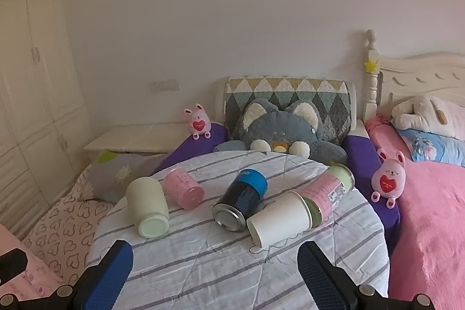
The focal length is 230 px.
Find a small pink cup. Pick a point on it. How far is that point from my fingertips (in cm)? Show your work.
Where the fingertips would meet: pixel (216, 245), depth ≈ 12.9 cm
Small pink cup: pixel (183, 188), depth ≈ 44.2 cm
Ahead = object depth - fingertip depth = 44.2 - 12.9 = 31.3 cm
Right of the fingertips ≈ -6.1 cm
Down from the fingertips ≈ -2.5 cm
Distance = √(ahead² + right² + down²) = √(31.3² + (-6.1)² + (-2.5)²) = 32.0 cm
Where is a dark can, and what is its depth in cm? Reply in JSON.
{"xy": [241, 201], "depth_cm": 38.3}
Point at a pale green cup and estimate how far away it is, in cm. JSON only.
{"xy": [148, 206], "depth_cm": 39.5}
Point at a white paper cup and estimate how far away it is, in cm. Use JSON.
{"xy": [278, 223], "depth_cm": 33.7}
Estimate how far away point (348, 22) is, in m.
0.841
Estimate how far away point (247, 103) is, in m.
1.153
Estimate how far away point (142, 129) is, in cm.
169.3
